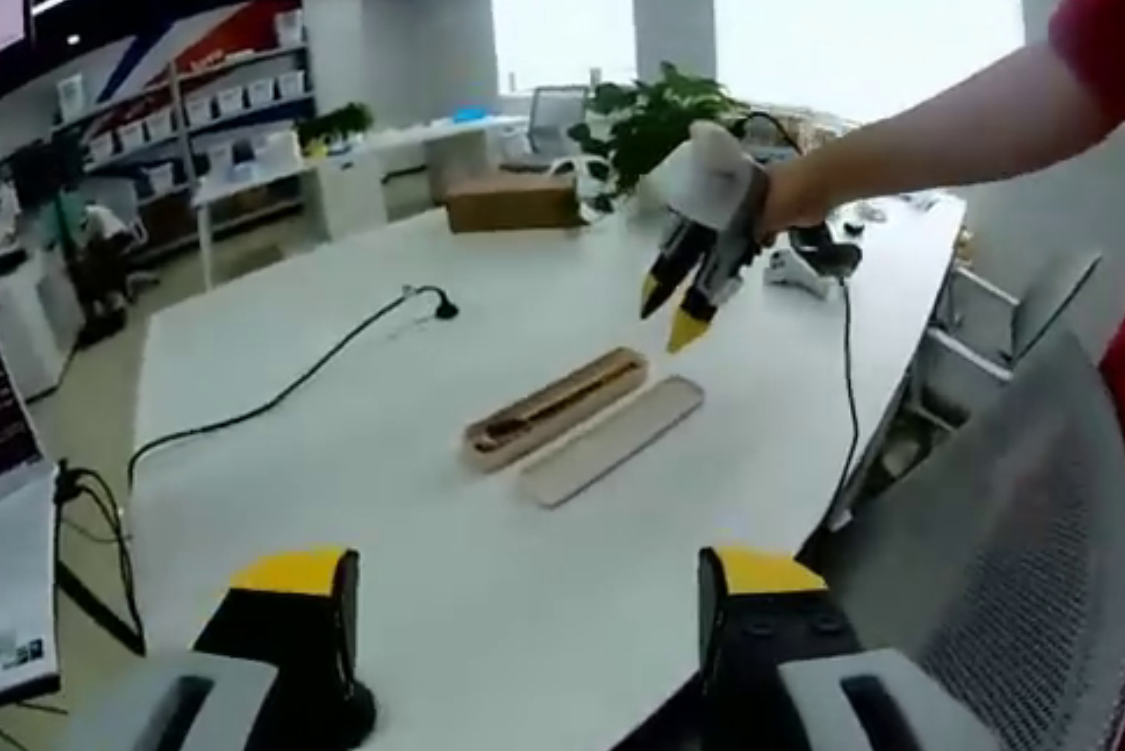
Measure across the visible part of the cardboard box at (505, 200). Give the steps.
Physical size ≈ 30.1 cm
Endpoints: (445, 204), (575, 197)
Size in the image = √((575 − 445)² + (204 − 197)²) = 130 px
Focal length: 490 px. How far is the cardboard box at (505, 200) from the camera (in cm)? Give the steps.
Depth = focal length × physical size / size in the image = 490 × 30.1 / 130 = 113.5 cm
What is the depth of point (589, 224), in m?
1.110
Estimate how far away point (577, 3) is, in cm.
330.7
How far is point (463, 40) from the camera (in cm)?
454.5
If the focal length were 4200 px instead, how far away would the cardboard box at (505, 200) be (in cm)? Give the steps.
Depth = focal length × physical size / size in the image = 4200 × 30.1 / 130 = 972.5 cm
